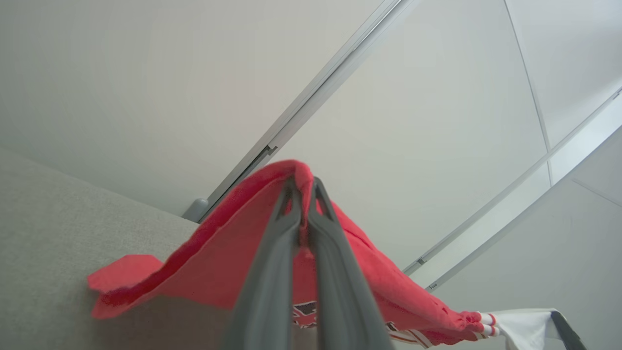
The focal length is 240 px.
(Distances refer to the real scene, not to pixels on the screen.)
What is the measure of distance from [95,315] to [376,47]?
728 millimetres

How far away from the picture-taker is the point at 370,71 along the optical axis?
657mm

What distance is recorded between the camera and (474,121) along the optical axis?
0.861 metres

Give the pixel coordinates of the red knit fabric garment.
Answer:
[211, 274]

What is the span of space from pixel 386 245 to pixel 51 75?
1.195 m

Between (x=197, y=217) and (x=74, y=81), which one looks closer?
(x=74, y=81)

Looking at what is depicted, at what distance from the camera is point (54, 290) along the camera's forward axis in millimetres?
222

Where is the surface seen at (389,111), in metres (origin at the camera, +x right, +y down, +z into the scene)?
(0.241, -0.194, 0.741)

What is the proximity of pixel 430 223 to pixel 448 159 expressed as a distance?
1.113ft

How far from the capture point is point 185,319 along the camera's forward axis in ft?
0.973

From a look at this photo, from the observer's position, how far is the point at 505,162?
1.039 meters

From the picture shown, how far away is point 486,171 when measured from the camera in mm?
1031

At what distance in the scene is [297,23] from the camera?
0.542 meters

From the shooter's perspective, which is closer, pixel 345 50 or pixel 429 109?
pixel 345 50

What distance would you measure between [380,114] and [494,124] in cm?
50.3

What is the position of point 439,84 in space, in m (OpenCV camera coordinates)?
(0.396, -0.280, 0.737)

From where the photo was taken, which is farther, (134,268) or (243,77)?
(243,77)

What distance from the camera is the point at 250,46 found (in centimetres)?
53.8
